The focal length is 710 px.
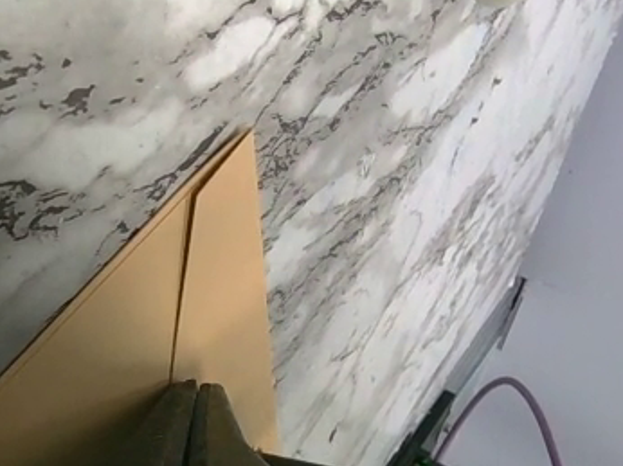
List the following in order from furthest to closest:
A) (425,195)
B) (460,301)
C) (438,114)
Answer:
(460,301)
(425,195)
(438,114)

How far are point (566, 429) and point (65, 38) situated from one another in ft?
2.717

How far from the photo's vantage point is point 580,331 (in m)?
0.761

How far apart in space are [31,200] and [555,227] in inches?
27.27

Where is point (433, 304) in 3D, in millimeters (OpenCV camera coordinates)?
(63, 39, 380)

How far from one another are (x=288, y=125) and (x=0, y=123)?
0.075 meters

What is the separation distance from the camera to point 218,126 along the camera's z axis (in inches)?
4.85

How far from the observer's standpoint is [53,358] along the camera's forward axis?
4.03 inches

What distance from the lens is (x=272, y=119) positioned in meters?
0.140

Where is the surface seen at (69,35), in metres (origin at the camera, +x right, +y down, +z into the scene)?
(-0.029, -0.024, 0.085)

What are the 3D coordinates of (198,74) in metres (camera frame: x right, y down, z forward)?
(-0.018, -0.025, 0.112)

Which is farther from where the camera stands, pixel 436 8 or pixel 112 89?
pixel 436 8

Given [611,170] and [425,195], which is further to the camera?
[611,170]

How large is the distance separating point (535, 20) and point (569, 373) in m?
0.553

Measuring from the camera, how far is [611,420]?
0.782m

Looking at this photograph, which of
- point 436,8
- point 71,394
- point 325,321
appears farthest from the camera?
point 325,321

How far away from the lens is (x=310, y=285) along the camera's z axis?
19.7cm

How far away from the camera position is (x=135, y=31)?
0.095 metres

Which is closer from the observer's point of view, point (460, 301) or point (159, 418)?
point (159, 418)

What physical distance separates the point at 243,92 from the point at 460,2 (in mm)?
115

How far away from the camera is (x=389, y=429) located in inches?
17.04

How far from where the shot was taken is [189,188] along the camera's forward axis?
4.76 inches

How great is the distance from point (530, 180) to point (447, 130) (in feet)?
0.936
